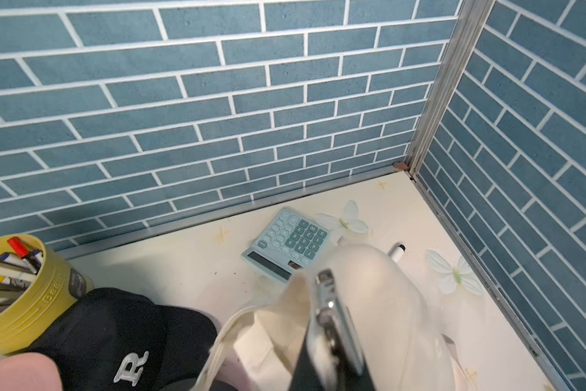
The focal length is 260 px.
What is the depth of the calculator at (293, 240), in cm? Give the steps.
Actual span ≈ 14.0 cm
Edges: (264, 273), (311, 220)
Span in the image = √((311 - 264)² + (273 - 220)²) = 71 px
Depth = focal length · actual span / span in the image = 260 · 14.0 / 71 = 51.3 cm
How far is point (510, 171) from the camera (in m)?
0.499
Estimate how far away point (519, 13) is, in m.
0.434
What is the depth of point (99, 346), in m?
0.338
